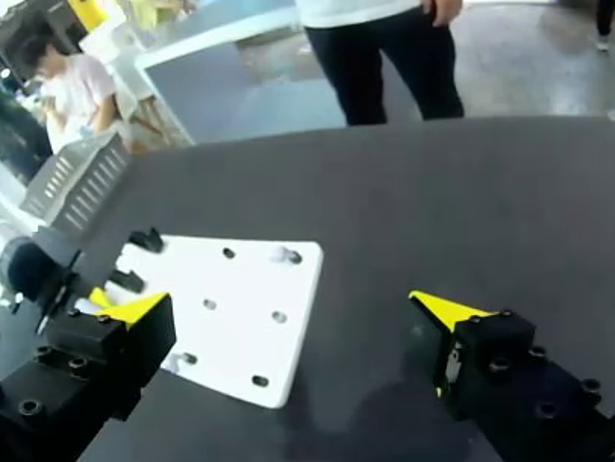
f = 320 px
(1) From the camera, how far is pixel (482, 185)?
[A] 52.7 centimetres
[B] 27.7 centimetres
Solution: B
(2) Are the camera and pixel (334, 43) separated by more than 100 centimetres?
[A] No
[B] Yes
Solution: A
(3) Camera distance of pixel (268, 64)?
[A] 221.0 centimetres
[B] 145.6 centimetres
Solution: A
(4) When you look at this photo, can you tell me which of the two, pixel (309, 406) or pixel (70, 162), is positioned farther away from the camera that took it?
[A] pixel (70, 162)
[B] pixel (309, 406)
Solution: A
